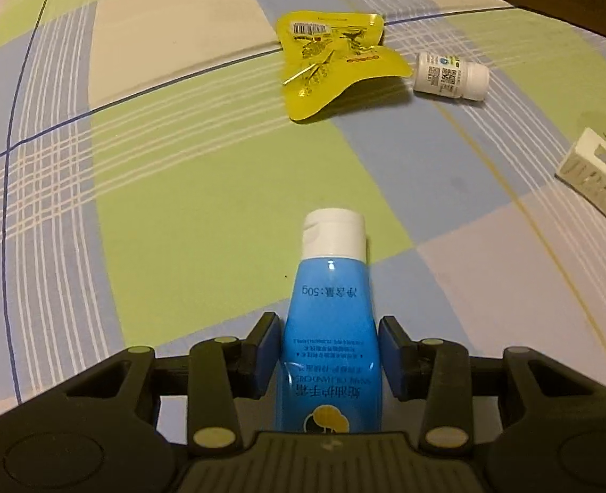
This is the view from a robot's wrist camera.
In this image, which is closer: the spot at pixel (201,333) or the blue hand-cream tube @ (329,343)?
blue hand-cream tube @ (329,343)

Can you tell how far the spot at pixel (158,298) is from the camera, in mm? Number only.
182

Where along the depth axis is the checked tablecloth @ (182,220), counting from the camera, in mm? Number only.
201

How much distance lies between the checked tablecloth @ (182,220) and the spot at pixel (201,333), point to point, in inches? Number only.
2.4

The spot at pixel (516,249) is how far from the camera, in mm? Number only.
188

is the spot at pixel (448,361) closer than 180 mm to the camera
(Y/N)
Y.

